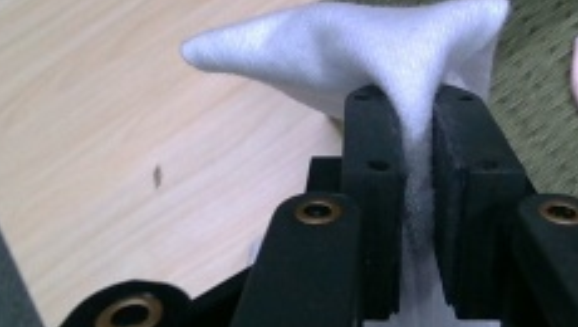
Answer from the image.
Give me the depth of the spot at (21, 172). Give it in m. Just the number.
0.434
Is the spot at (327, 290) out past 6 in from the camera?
No.
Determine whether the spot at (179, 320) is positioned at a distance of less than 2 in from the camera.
No.
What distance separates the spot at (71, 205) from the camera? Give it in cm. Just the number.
41.7
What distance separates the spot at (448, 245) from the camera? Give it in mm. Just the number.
89
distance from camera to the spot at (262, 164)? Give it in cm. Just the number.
39.3
